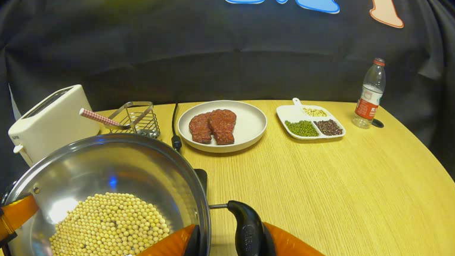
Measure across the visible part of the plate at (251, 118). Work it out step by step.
Physical span ≈ 20.9 cm
Edges: (176, 126), (266, 126)
Span in pixels = 266 - 176 = 90 px
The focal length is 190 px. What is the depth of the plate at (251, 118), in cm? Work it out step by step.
Depth = focal length · physical span / span in pixels = 190 · 20.9 / 90 = 44.1 cm
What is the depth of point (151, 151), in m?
0.20
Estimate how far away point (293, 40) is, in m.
0.45
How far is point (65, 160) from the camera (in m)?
0.20
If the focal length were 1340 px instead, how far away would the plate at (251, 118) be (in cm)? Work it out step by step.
Depth = focal length · physical span / span in pixels = 1340 · 20.9 / 90 = 311.2 cm
